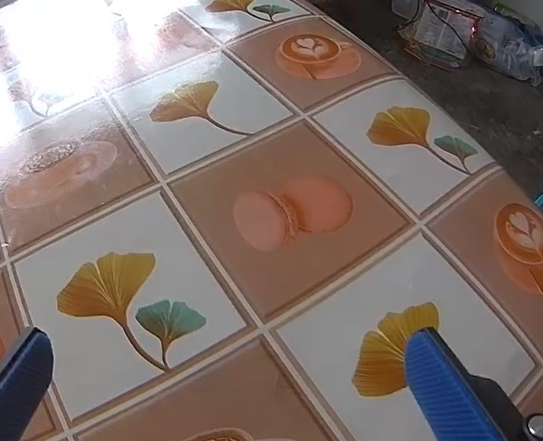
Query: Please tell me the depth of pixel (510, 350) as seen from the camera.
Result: 179 mm
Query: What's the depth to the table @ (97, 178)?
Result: 238 mm
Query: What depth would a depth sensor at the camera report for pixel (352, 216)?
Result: 226 mm
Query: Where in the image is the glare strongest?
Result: At the top left
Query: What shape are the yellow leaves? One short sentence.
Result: They are fan-shaped.
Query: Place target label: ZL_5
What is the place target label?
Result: ZL_5
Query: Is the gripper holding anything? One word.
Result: No
